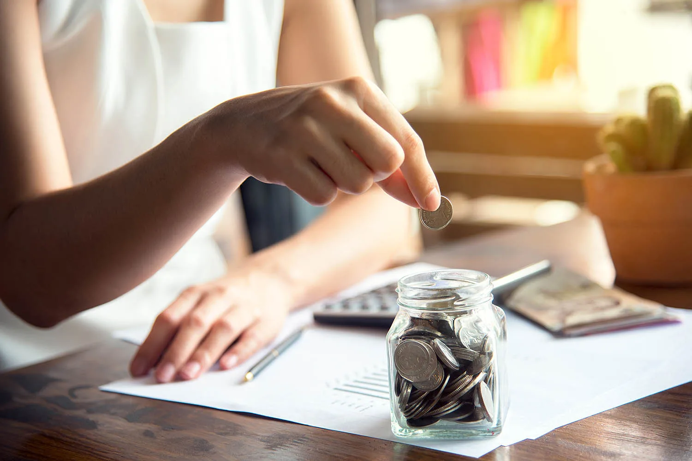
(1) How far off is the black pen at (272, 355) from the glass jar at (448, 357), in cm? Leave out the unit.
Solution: 19.0
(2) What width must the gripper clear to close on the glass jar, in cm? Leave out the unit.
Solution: 6.0
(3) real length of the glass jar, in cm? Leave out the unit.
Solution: 8.7
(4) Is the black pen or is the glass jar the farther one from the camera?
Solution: black pen
